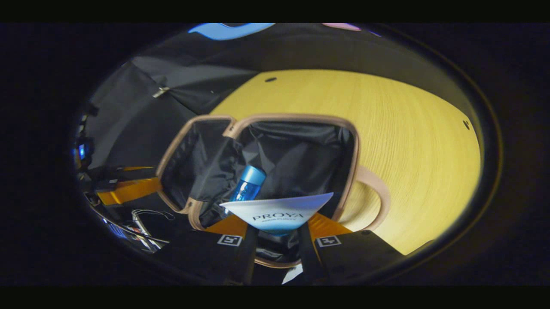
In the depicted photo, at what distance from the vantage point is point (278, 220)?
9.0cm

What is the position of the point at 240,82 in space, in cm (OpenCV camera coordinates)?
(-18.0, -48.6, 51.9)

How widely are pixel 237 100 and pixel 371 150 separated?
0.63 meters

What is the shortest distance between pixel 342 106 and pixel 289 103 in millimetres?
185

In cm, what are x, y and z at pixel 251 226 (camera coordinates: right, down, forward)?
(-2.1, 6.2, 10.2)

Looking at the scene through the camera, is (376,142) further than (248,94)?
No

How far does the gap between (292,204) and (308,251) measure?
0.141ft

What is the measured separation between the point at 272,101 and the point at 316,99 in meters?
0.18

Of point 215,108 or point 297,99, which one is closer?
point 297,99

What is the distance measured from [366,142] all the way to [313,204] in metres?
0.25

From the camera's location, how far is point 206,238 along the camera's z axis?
6.6cm

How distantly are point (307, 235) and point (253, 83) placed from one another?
738mm

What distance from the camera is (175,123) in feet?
1.91

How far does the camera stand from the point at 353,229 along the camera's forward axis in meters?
0.17

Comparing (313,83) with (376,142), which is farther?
(313,83)

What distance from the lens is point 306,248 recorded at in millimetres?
72

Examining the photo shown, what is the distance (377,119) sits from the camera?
235 millimetres

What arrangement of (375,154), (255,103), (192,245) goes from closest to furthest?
(192,245), (375,154), (255,103)

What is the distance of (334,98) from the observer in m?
0.32

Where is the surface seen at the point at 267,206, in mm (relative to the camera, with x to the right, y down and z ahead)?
(-5, 30, 79)

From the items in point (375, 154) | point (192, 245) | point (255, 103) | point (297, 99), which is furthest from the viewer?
point (255, 103)

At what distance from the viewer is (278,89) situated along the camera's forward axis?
0.45 metres

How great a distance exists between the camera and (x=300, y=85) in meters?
0.40
